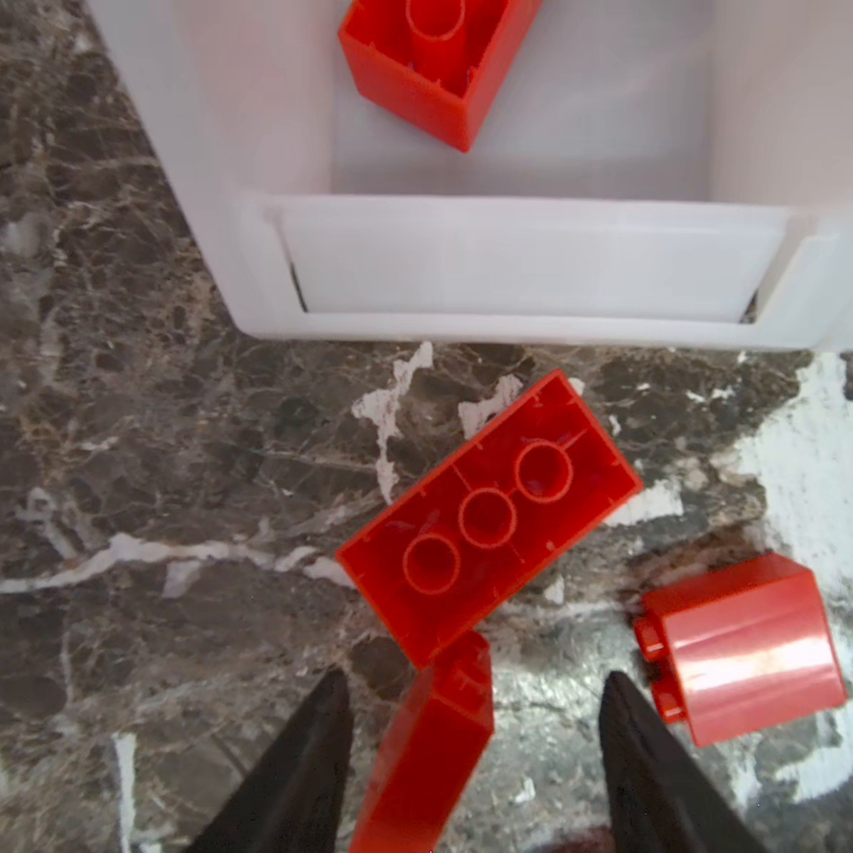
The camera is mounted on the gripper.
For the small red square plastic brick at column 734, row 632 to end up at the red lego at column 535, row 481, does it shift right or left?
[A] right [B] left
[B]
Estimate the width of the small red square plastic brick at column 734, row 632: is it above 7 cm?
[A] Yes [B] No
[B]
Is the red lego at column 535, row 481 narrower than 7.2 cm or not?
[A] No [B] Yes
[B]
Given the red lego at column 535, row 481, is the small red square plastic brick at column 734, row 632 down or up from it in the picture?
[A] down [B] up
[A]
